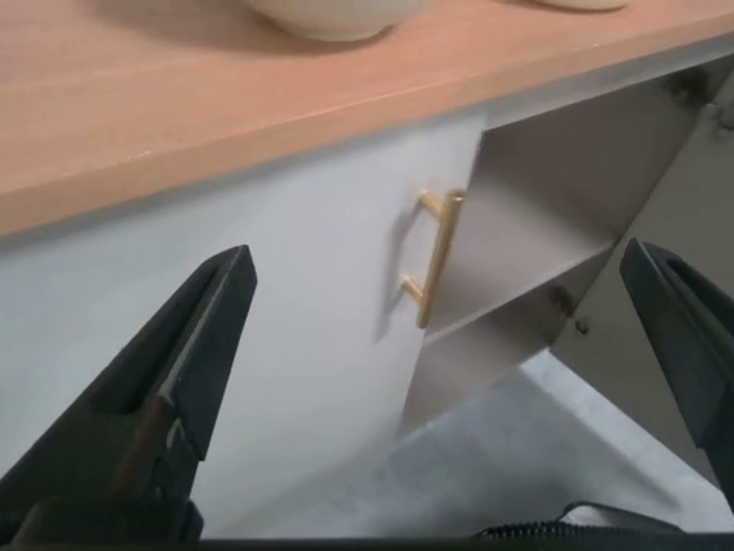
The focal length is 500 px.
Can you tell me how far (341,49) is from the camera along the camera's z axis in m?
0.257

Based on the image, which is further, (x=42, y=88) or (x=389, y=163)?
(x=389, y=163)

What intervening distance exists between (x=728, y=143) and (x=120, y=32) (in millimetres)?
608

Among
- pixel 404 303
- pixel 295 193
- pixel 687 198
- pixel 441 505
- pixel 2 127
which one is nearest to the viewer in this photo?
pixel 2 127

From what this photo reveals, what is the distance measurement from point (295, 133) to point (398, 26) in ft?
0.350

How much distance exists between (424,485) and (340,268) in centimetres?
61.9

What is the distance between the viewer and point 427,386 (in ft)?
2.857

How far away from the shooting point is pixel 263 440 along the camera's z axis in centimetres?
49.1

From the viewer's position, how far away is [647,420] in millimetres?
793

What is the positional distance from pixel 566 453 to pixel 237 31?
0.890m

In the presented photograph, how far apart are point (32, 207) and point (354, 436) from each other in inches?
20.26

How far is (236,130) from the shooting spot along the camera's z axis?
0.209 metres

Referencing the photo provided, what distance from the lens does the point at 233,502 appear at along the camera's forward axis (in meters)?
0.570

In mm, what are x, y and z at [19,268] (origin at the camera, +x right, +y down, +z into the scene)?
(-146, -3, 219)

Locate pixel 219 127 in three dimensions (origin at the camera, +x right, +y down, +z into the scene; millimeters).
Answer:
(-60, -60, 210)

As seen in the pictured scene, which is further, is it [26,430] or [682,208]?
[682,208]

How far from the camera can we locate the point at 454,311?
61.5 cm

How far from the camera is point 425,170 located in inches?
12.83

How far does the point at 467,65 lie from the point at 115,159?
175 millimetres

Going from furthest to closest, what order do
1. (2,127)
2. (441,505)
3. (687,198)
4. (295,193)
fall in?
1. (441,505)
2. (687,198)
3. (295,193)
4. (2,127)

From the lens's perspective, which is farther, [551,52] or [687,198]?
[687,198]

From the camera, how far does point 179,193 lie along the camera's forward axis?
23.7 cm

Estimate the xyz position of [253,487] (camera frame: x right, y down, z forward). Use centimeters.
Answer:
(-12.7, 23.8, 56.7)
